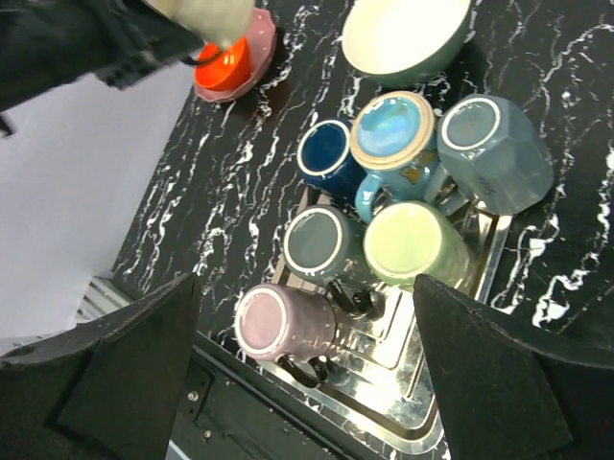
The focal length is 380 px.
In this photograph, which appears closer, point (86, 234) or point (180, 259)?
point (180, 259)

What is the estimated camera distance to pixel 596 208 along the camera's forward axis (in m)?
0.346

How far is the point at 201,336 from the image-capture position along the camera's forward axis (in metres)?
0.562

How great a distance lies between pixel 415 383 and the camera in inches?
15.16

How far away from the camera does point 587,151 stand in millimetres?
363

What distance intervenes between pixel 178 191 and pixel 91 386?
2.156 feet

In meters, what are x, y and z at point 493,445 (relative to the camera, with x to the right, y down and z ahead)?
(0.041, 0.048, 0.084)

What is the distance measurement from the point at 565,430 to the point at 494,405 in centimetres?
2.2

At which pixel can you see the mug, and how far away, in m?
(206,18), 0.373 m

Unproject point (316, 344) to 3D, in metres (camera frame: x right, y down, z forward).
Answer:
(0.006, 0.124, 0.422)

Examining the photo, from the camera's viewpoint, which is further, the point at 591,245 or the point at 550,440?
the point at 591,245

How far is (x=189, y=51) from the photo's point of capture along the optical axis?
37.4 cm

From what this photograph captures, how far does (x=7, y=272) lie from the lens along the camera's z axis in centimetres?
64.4

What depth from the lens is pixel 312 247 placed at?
0.394 metres

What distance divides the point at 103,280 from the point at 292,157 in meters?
0.477

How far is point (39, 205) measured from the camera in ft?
2.139

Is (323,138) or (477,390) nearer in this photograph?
(477,390)

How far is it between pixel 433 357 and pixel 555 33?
1.486 feet
